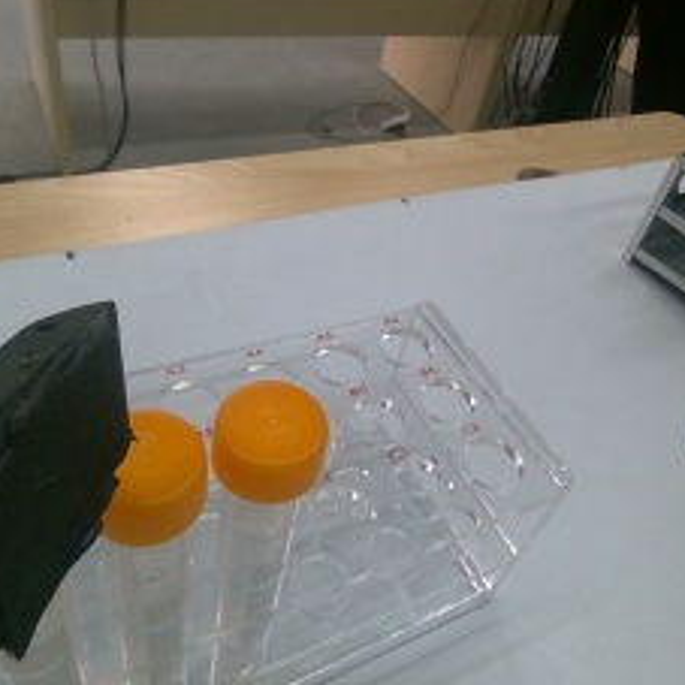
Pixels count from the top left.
Q: What would you say the width of the orange cap at pixel (x=273, y=420) is?
A: about 20 mm
Q: What is the distance between the camera and the orange cap at pixel (x=273, y=420)?
A: about 118 mm
